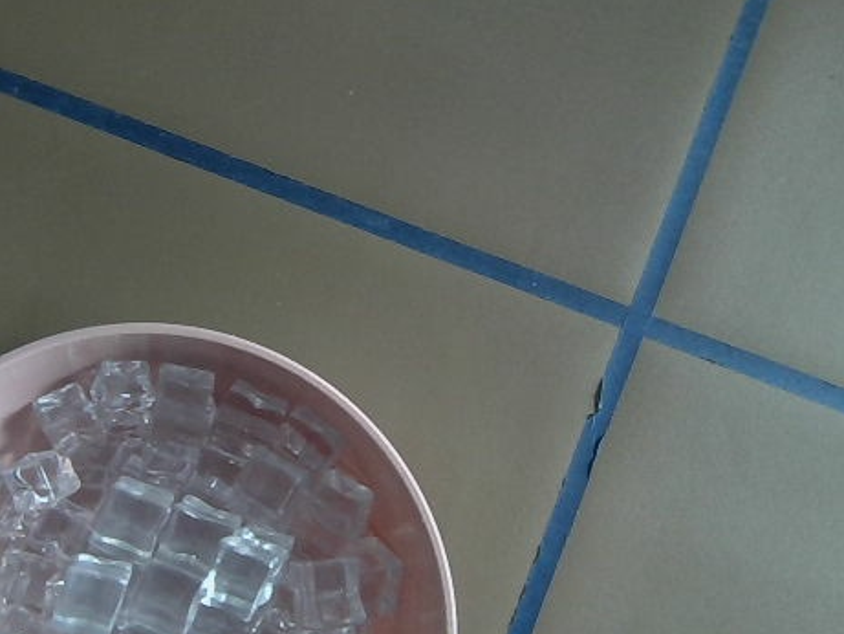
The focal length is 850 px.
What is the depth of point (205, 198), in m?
0.369
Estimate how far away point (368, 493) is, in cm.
32.4
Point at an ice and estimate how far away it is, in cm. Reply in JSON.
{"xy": [90, 598], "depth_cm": 31.6}
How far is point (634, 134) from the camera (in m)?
0.371
